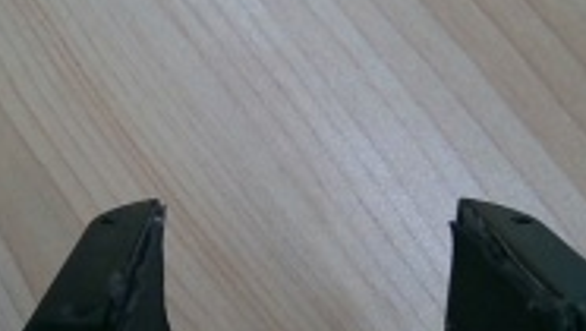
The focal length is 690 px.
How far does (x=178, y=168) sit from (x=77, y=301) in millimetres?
96

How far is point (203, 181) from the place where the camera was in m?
0.17

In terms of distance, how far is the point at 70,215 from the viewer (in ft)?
0.55

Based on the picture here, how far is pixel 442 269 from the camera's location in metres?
0.16

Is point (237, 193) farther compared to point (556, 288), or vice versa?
point (237, 193)

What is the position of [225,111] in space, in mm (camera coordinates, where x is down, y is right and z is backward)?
(-13, -17, -173)

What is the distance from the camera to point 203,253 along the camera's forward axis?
0.16 meters

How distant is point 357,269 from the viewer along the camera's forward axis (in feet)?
0.54

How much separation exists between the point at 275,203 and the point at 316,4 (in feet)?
0.17

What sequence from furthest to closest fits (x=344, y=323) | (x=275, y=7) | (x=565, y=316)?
1. (x=275, y=7)
2. (x=344, y=323)
3. (x=565, y=316)

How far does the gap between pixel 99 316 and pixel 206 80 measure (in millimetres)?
111

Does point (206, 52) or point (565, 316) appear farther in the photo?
point (206, 52)

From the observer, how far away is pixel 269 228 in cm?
16.6

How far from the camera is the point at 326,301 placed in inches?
6.35

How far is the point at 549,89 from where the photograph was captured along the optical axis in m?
0.17

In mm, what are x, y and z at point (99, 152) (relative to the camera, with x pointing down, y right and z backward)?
(-3, -49, -171)

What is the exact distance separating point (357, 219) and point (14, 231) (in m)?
0.09

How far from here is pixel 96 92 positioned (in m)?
0.17

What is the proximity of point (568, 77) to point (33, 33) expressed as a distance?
0.14m

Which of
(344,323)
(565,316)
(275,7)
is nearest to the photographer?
(565,316)

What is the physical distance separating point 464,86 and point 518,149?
0.067 feet

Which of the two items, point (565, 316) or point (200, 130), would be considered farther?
point (200, 130)

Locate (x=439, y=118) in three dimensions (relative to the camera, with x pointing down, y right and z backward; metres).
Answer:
(-0.011, 0.036, -0.173)
